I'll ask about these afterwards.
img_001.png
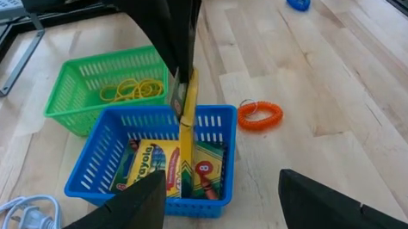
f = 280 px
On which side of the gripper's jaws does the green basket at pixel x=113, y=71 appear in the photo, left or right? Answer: left
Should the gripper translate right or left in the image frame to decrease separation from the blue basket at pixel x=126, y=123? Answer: left
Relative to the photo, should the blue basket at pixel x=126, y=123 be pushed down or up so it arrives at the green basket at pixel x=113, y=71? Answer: up
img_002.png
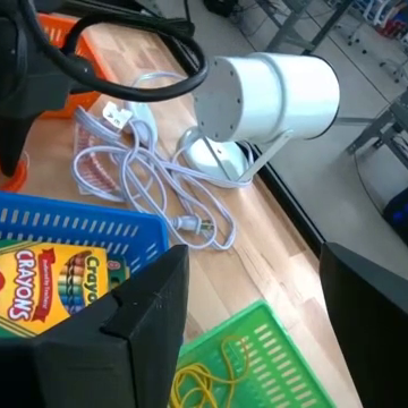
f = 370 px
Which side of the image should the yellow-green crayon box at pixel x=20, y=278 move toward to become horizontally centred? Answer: right
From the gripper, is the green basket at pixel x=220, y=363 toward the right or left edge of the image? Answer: left
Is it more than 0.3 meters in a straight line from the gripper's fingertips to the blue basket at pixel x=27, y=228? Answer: no
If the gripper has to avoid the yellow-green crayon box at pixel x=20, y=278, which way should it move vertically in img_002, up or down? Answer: up
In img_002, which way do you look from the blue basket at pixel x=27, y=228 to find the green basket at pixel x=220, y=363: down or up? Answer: down
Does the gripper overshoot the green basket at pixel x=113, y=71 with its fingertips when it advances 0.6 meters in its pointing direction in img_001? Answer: yes
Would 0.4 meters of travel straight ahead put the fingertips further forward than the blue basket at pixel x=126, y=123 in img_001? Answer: yes
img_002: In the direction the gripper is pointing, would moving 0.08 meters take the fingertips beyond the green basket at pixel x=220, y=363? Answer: no
